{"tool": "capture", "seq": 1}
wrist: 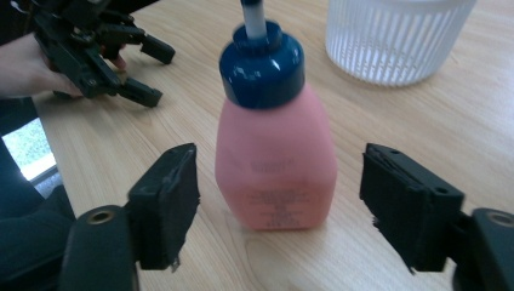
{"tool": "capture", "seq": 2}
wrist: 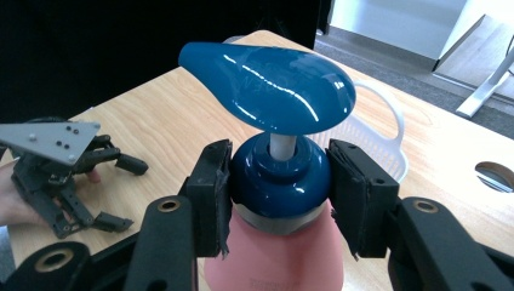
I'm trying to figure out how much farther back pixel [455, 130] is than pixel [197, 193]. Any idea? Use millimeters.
333 mm

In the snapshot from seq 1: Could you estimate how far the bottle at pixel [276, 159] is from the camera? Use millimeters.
129 mm

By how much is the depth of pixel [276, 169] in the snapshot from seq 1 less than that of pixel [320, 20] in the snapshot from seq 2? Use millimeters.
1734 mm

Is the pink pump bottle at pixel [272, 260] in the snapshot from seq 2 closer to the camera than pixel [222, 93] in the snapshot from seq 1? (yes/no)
yes

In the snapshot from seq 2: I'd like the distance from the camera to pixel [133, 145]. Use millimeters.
421 mm

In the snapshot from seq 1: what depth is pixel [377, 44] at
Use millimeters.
231 mm

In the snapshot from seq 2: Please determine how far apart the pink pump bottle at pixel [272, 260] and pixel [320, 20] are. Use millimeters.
2055 mm

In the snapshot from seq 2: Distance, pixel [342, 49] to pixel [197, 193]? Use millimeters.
1853 mm

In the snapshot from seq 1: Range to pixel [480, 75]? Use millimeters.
261 mm

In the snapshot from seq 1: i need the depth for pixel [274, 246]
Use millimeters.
187 mm

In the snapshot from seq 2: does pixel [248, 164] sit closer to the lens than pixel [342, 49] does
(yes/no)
yes

